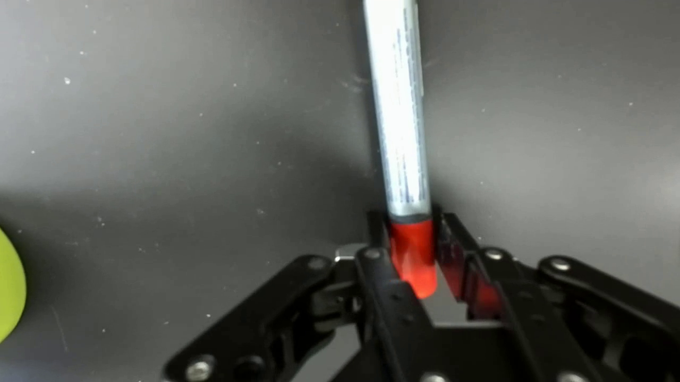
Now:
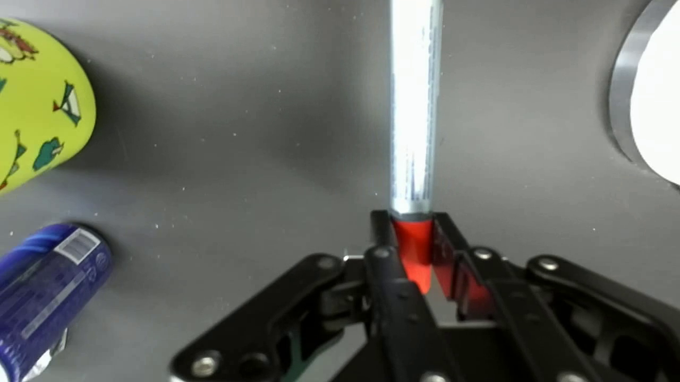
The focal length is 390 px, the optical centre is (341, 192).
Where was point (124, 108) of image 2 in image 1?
[63, 288]
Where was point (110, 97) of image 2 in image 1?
[45, 275]
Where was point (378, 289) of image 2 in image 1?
on the gripper
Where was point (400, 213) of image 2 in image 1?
moved
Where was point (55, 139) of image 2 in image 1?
out of view
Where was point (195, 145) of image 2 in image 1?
[156, 330]
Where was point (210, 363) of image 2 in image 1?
on the gripper
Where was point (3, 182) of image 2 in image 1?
out of view
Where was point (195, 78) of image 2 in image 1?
[157, 251]
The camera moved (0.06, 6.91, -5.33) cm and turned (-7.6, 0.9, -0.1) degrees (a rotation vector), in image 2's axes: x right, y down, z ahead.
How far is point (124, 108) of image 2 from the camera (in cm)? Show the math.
Match in image 1: (63, 288)
Lens distortion: small
Without the rotation = (63, 288) rotated by (7.6, -0.9, 0.1) degrees = (60, 235)
Parallax in y = 235 - 108 = 127 px
Pixels from centre = 235 - 192 = 43 px
Depth = (focal length * move down - pixels from centre * move ahead) / parallax = (390 * 6.91 - 43 * (-5.33)) / 127 = (2694.9 - (-229.19)) / 127 = 2924.09 / 127 = 23.0 cm
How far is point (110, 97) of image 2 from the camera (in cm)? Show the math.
Match in image 1: (45, 275)
Lens distortion: small
Without the rotation = (45, 275) rotated by (7.6, -0.9, 0.1) degrees = (41, 222)
Parallax in y = 222 - 97 = 125 px
Pixels from centre = 222 - 192 = 30 px
Depth = (focal length * move down - pixels from centre * move ahead) / parallax = (390 * 6.91 - 30 * (-5.33)) / 125 = (2694.9 - (-159.9)) / 125 = 2854.8 / 125 = 22.8 cm
